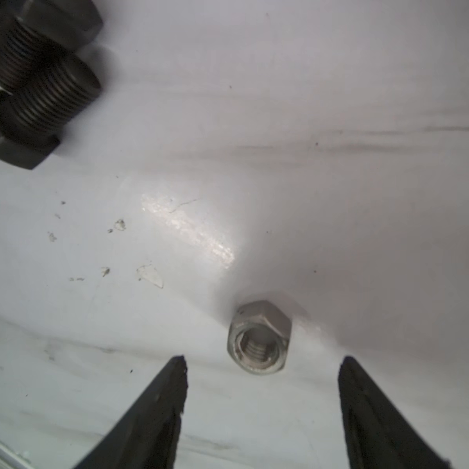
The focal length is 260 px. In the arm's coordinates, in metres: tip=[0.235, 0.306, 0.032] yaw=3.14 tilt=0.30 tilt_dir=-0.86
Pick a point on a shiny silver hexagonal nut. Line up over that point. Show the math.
Shiny silver hexagonal nut: at (260, 324)
Going straight down, the gripper lands at: (267, 363)
Gap right in the image ≈ -0.003 m
Gap up in the image ≈ 0.015 m
Image right, in the arm's axes = (cos(yaw), sin(yaw)) = (cos(3.14), sin(3.14)) = (-1.000, 0.002)
Image up, in the arm's axes = (-sin(yaw), cos(yaw)) = (-0.002, -1.000)
Move = gap right × image right + gap up × image up = -0.003 × (-1.000, 0.002) + 0.015 × (-0.002, -1.000) = (0.003, -0.015) m
Goal = tip + move = (0.235, 0.306) + (0.003, -0.015) = (0.238, 0.291) m
Distance to move = √(0.003² + (-0.015)²) = 0.015 m
Lined up already (within 0.02 m)? 0.015 < 0.02, so yes
